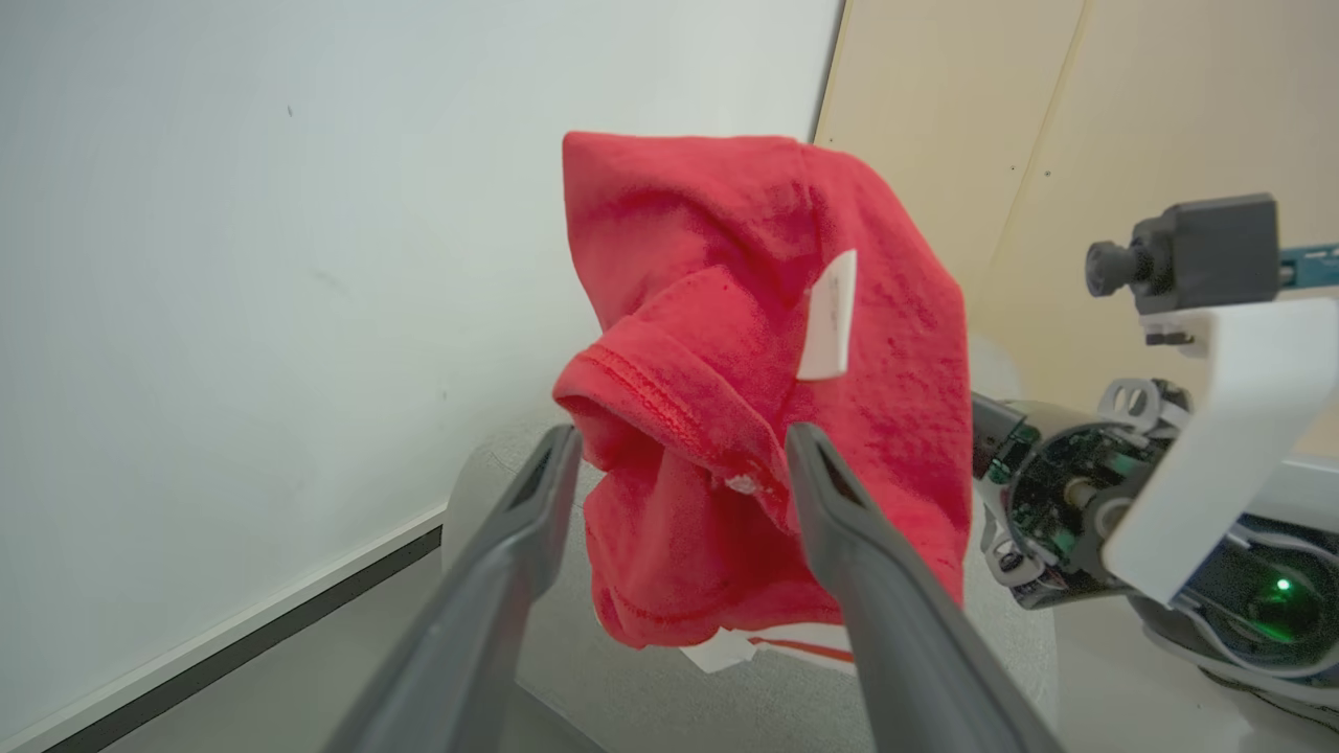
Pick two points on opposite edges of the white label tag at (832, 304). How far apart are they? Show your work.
Actual size ≈ 3.5 cm
Edges: (820, 379), (842, 253)
Size in pixels = √((842 - 820)² + (379 - 253)²) = 128 px
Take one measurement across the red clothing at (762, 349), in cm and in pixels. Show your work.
Actual size ≈ 14.4 cm
Edges: (762, 137), (762, 626)
Size in pixels = 626 - 137 = 489 px
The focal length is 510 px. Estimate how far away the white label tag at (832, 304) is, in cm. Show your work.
Depth = focal length × actual size / size in pixels = 510 × 3.5 / 128 = 13.9 cm
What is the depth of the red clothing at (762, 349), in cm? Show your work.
Depth = focal length × actual size / size in pixels = 510 × 14.4 / 489 = 15.0 cm
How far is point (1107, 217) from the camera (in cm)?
121.9
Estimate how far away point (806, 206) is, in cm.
14.1
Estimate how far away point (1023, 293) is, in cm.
137.7
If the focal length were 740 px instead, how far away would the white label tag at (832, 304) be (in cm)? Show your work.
Depth = focal length × actual size / size in pixels = 740 × 3.5 / 128 = 20.2 cm
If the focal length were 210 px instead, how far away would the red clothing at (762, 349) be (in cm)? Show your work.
Depth = focal length × actual size / size in pixels = 210 × 14.4 / 489 = 6.2 cm
